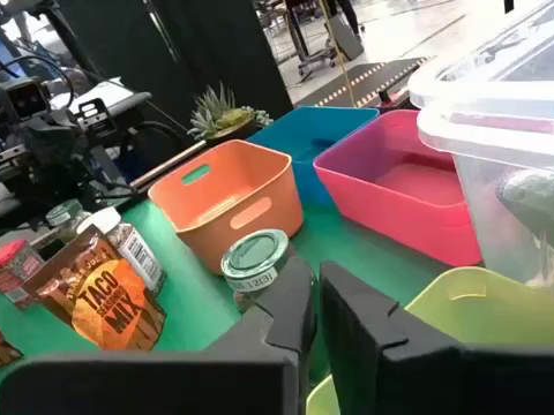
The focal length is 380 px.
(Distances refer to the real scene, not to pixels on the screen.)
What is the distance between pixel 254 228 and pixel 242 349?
33.0 centimetres

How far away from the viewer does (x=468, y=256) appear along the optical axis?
0.942 ft

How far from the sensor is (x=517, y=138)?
13.7cm

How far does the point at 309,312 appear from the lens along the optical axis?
7.6cm

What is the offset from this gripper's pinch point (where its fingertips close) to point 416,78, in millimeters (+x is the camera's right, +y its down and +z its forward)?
(55, -81, 69)

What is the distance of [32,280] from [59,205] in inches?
17.49

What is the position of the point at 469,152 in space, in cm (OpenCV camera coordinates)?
(8.1, -2.3, 15.7)

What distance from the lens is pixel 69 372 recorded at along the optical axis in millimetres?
34

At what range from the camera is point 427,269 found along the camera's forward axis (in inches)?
12.15

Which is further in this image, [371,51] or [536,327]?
[371,51]

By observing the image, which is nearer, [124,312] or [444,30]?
[124,312]

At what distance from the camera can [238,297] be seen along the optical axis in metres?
0.234

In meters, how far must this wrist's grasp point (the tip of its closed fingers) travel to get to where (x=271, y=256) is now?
0.111

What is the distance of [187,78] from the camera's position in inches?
106.19

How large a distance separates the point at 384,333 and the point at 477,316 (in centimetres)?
18.6

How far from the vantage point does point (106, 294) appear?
13.32 inches

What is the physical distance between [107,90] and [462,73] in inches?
53.88

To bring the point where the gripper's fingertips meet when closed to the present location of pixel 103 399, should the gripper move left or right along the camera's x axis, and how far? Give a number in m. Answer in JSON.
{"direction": "left", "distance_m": 0.028}

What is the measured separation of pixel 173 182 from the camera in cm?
53.5

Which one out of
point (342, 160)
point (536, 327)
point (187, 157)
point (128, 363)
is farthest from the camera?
point (187, 157)

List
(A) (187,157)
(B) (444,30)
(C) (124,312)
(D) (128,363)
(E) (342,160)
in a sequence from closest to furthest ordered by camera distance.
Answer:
(D) (128,363) < (C) (124,312) < (E) (342,160) < (A) (187,157) < (B) (444,30)

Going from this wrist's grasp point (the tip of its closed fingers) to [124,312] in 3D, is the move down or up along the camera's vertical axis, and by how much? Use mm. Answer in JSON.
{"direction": "down", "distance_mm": 79}

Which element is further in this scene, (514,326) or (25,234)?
(25,234)

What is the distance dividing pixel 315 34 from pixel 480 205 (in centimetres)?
613.7

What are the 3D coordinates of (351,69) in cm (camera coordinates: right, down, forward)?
(94.0, -173.6, 472.5)

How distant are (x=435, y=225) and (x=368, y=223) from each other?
101 mm

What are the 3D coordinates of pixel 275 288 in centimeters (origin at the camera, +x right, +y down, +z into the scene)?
(0.0, 1.8, 8.3)
